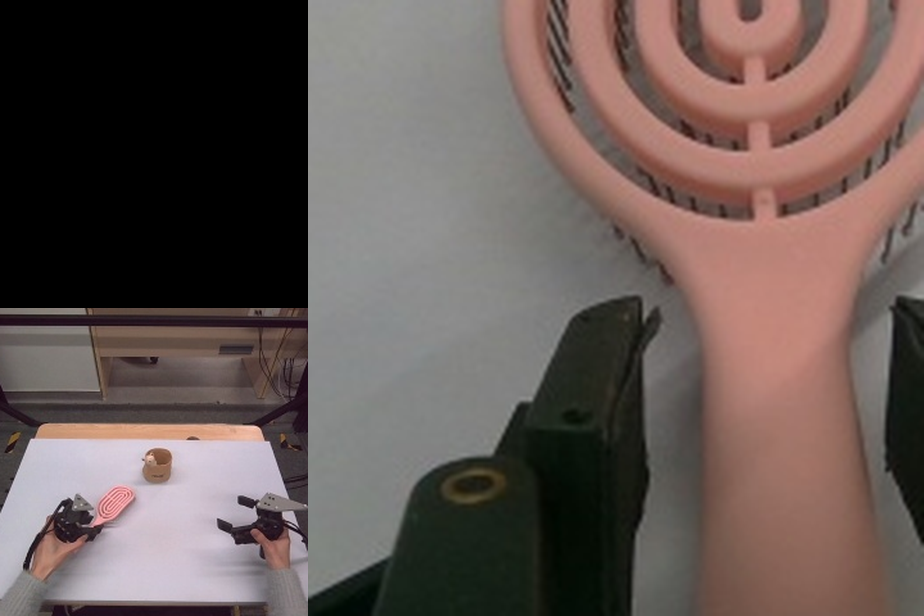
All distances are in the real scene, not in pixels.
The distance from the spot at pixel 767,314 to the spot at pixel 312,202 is 4 inches.
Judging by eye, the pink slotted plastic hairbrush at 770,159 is 4 inches from the camera.
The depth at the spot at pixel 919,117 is 5 inches.
